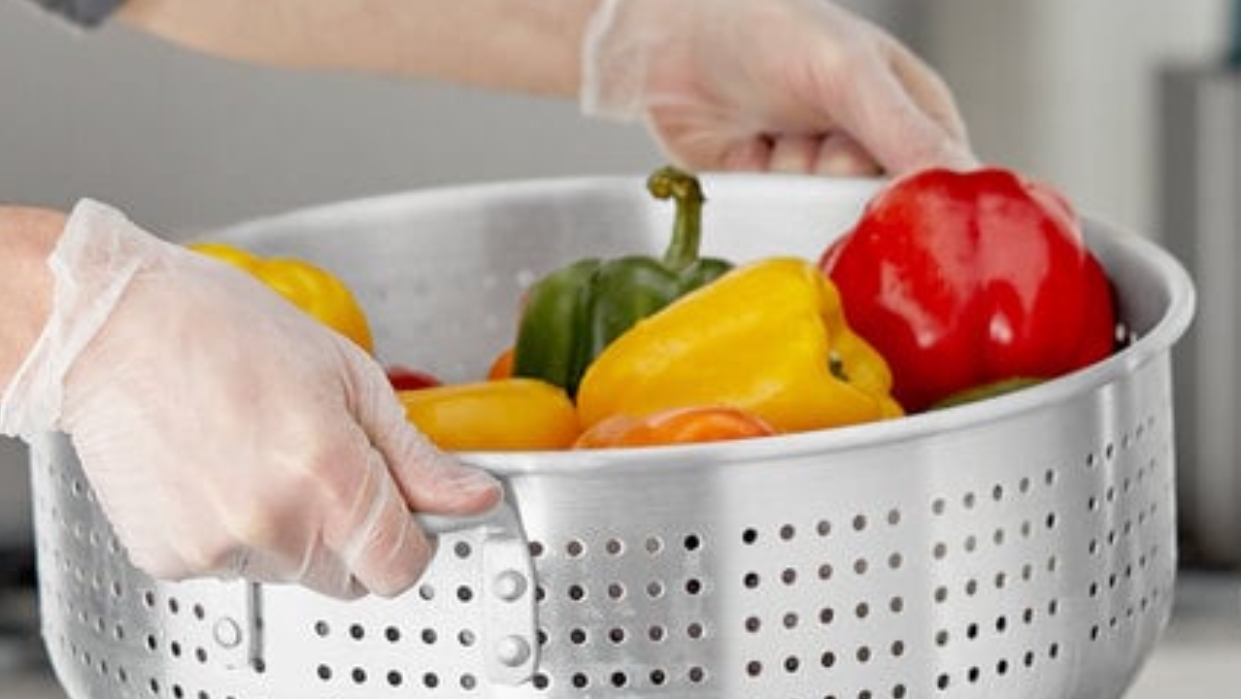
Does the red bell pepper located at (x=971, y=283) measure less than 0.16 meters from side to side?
yes
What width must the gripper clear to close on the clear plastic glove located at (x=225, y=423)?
about 0.09 meters
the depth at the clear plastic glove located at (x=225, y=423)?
about 1.57 meters
